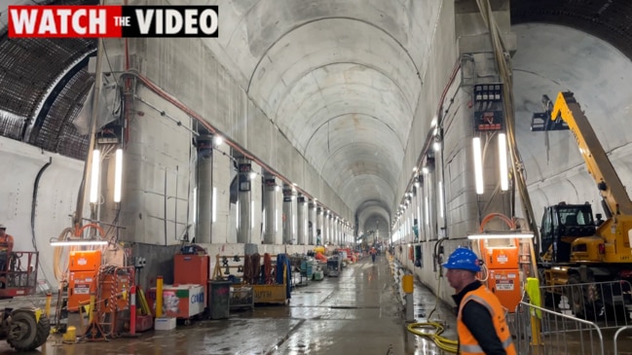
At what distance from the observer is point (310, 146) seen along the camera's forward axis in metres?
34.3

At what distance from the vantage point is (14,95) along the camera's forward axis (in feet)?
51.8

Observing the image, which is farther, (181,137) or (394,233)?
(394,233)

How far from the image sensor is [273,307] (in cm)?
1435

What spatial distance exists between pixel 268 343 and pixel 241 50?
1219 cm

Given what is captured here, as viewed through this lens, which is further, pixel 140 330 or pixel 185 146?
pixel 185 146

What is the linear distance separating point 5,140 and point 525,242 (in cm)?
1536

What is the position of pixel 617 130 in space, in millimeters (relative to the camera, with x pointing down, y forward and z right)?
(-1452, 15109, 9377)

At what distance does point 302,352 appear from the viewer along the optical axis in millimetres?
8117

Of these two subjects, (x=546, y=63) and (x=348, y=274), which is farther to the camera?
(x=348, y=274)

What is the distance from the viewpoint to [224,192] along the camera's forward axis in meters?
17.8

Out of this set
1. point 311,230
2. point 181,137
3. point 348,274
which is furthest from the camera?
point 311,230

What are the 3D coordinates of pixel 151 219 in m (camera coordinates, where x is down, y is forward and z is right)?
(1.06, 12.33, -4.17)

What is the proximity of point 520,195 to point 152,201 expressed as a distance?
8666 millimetres

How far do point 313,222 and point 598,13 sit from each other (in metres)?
26.8

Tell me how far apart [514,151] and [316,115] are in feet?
68.7

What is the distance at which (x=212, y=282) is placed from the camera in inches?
490

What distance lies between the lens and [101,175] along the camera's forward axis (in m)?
11.8

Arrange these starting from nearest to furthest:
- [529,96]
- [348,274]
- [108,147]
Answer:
[108,147] < [529,96] < [348,274]

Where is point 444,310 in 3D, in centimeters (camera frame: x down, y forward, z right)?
(347, 1266, 334)

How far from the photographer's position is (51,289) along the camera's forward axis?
1872 centimetres

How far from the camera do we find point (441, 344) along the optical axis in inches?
321

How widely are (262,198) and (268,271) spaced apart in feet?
35.4
